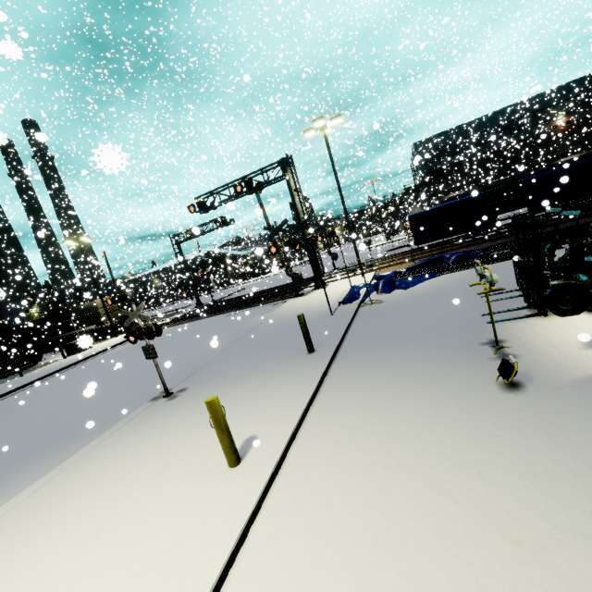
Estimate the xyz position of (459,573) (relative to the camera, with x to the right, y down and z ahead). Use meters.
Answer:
(1.42, 2.40, 2.57)

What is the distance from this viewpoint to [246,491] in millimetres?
4035

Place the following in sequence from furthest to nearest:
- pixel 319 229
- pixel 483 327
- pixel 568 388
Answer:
pixel 319 229 → pixel 483 327 → pixel 568 388

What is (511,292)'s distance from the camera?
352 inches

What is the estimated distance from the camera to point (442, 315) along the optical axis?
8750 millimetres

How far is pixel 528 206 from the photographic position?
1562 centimetres

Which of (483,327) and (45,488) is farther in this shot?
(483,327)

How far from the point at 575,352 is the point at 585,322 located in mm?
1436

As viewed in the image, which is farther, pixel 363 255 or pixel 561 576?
pixel 363 255

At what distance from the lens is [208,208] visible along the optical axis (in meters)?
22.4

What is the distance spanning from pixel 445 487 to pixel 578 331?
4.69 m

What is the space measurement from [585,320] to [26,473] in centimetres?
1304

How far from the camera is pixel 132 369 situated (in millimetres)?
14562

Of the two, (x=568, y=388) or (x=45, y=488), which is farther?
(x=45, y=488)

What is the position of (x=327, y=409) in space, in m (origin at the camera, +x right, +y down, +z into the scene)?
(0.61, 2.18, 5.70)

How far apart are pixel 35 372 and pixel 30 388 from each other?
5195mm

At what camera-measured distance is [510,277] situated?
34.1ft

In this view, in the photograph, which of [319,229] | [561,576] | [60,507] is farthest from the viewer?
[319,229]

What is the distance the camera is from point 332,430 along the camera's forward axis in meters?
5.02

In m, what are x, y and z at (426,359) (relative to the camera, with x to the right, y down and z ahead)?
(2.86, 1.38, 6.46)

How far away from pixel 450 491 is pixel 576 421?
1946 mm

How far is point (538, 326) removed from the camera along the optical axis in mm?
6387

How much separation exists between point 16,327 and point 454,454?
48.4m
